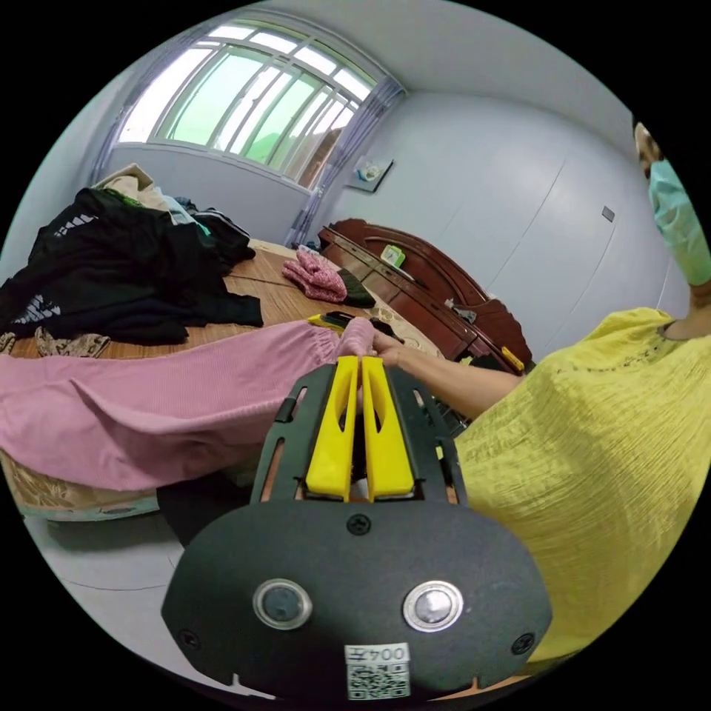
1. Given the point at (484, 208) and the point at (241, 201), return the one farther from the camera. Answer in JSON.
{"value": "point at (241, 201)"}
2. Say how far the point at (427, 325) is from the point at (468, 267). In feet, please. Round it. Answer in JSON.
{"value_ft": 3}
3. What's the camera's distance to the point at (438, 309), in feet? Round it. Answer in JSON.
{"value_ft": 7}
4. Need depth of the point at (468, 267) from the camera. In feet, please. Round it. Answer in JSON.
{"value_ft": 7}
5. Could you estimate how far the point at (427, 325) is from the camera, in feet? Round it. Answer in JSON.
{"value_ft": 7}
